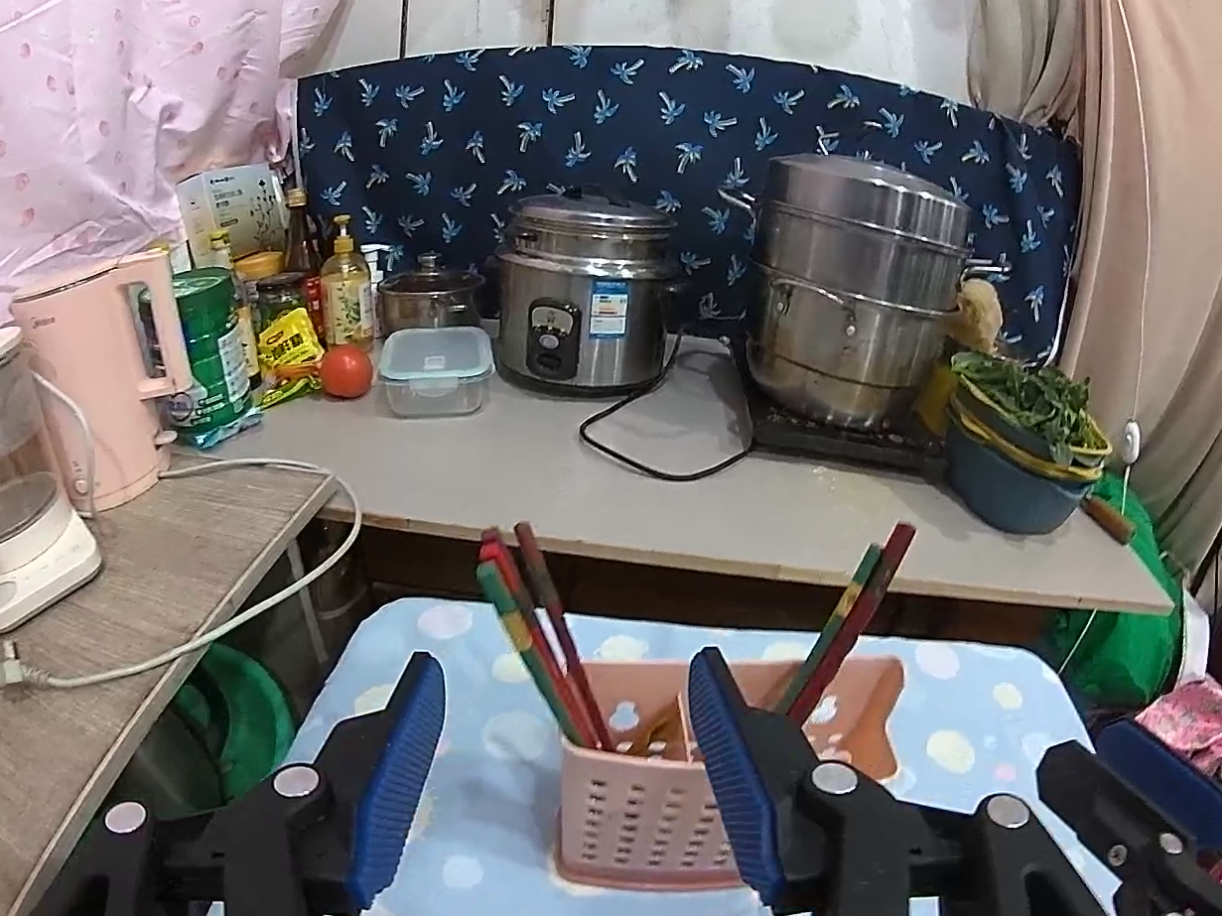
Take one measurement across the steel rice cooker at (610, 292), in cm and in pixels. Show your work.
Real span ≈ 23.5 cm
Edges: (500, 292), (673, 292)
Apparent span = 673 − 500 = 173 px
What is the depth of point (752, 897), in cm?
30.8
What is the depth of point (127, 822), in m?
0.06
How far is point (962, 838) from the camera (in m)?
0.06
